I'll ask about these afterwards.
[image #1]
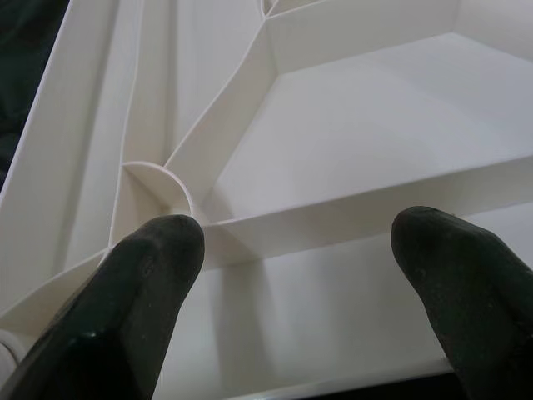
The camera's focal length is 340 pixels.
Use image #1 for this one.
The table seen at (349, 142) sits 16.5 centimetres from the camera.
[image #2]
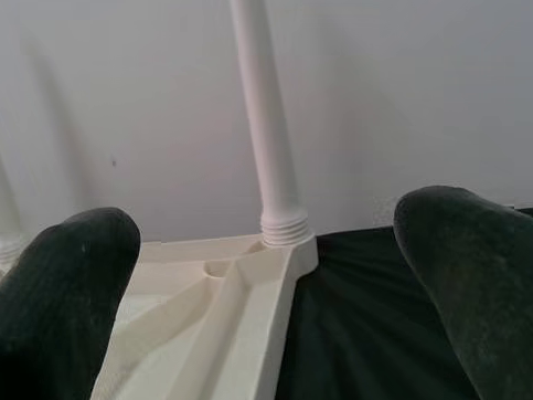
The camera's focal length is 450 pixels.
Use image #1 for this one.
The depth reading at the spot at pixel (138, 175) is 14.0 centimetres.
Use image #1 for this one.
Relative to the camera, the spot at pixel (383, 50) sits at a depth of 20.1 centimetres.
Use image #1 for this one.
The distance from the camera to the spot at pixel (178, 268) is 8.3 centimetres.
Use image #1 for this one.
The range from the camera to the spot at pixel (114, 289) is 6.1 centimetres.
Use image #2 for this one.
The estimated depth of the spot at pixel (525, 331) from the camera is 6.7 centimetres.
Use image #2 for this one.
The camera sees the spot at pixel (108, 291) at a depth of 8.1 centimetres.
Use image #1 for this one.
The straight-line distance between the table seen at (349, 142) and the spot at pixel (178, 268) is 11.2 centimetres.
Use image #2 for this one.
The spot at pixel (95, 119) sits 57.5 centimetres from the camera.
